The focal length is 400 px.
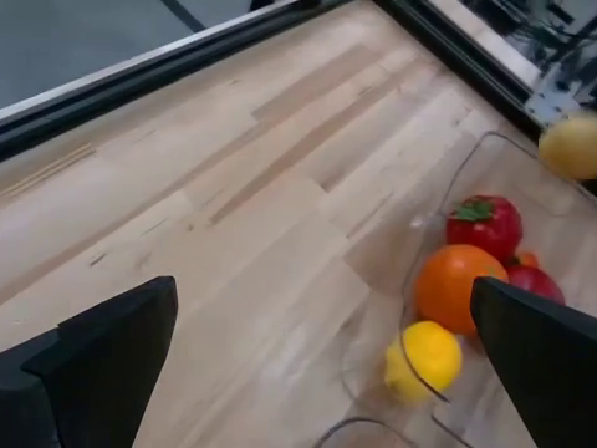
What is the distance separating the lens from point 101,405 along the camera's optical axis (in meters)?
0.07

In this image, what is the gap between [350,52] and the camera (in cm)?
52.0

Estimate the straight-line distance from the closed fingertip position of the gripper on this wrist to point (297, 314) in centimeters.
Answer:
22.6

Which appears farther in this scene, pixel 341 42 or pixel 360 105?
pixel 341 42

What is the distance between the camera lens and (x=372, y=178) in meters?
0.43

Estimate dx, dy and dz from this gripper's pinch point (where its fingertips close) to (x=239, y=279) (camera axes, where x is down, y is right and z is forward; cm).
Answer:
(2.5, -5.6, 21.6)

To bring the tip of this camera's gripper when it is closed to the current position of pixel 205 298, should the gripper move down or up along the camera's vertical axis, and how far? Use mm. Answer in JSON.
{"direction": "down", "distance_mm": 37}

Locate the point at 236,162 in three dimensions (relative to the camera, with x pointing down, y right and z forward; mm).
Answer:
(-58, -58, 379)

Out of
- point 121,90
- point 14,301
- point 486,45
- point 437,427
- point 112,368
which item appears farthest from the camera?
point 486,45

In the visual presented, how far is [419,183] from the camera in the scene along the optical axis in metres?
0.45

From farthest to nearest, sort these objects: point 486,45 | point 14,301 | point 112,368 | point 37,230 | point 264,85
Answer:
point 486,45 > point 264,85 > point 37,230 > point 14,301 > point 112,368

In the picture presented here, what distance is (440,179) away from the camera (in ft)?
1.53

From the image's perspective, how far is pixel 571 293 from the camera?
1.483ft

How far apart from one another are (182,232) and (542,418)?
0.943ft

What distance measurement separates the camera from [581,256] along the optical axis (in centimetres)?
48.7

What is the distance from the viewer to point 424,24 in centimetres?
58.9

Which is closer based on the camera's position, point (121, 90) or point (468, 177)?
point (121, 90)

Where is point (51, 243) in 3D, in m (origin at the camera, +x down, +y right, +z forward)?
(0.014, -0.179, 0.288)

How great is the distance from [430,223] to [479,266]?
113mm

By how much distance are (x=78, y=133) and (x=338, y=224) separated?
0.24 m

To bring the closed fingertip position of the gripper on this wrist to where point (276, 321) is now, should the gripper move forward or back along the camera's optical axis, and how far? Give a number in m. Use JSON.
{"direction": "forward", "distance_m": 0.211}

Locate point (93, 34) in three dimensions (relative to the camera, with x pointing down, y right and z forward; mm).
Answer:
(-696, -752, 1463)

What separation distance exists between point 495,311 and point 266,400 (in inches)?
9.15

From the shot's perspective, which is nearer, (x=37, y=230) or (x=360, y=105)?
(x=37, y=230)

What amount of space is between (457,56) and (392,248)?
34.8 centimetres

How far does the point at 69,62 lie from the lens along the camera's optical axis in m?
1.36

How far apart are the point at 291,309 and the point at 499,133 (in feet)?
1.33
